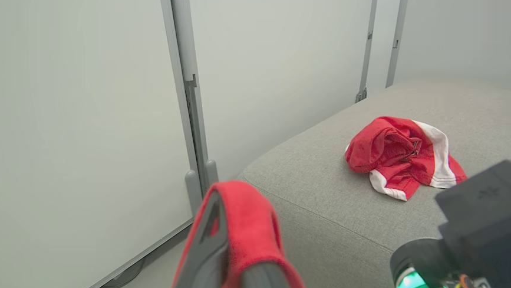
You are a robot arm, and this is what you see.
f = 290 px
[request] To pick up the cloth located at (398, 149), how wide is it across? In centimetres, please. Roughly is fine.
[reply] About 15 cm across.
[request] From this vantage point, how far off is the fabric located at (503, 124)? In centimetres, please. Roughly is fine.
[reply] That's 65 cm.
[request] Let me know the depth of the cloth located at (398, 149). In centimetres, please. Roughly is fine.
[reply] I'd estimate 48 cm.
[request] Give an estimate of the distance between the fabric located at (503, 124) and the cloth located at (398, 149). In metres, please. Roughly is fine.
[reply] It comes to 0.40 m.
